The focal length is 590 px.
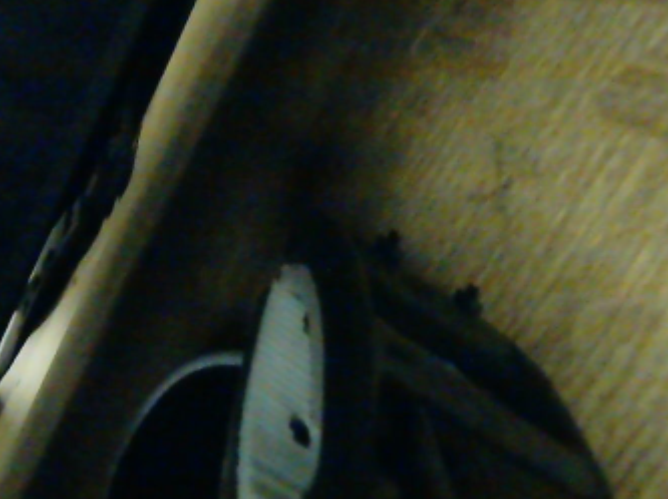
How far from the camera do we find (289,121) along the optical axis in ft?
0.523

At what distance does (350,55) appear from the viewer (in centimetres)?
14.6

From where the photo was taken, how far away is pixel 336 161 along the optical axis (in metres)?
0.134

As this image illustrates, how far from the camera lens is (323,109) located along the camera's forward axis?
14.6cm
